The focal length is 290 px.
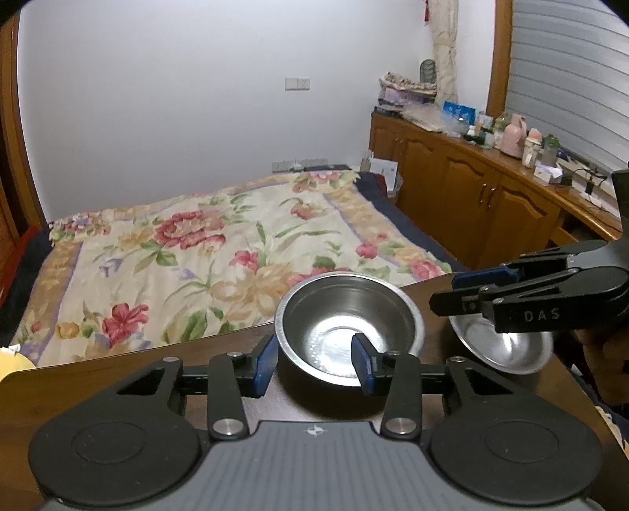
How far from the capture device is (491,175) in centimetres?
114.6

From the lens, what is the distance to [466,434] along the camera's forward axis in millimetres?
53

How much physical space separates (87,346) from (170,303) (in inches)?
9.97

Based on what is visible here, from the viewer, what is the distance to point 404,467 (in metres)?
0.048

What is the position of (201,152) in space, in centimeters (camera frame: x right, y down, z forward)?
(-76.3, -78.9, 167.9)

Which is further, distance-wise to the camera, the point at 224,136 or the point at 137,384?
the point at 224,136

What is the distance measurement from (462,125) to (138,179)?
2058mm

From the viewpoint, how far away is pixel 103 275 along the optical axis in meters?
0.713

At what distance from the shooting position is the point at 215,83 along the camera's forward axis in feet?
4.710

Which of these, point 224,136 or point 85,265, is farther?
point 224,136

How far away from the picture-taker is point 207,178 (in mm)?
1801

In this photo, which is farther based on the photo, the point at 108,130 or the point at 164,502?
the point at 108,130

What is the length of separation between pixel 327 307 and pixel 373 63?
6.870ft

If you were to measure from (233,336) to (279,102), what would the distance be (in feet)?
6.020

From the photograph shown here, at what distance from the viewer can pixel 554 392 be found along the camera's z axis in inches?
8.93

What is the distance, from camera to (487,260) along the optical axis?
128.4 centimetres

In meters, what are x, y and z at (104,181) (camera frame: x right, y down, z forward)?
(-1.420, -0.613, 1.485)

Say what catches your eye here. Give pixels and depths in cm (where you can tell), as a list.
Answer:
- floral quilt (220, 252): 84.5 cm
- dark wooden table (118, 374)
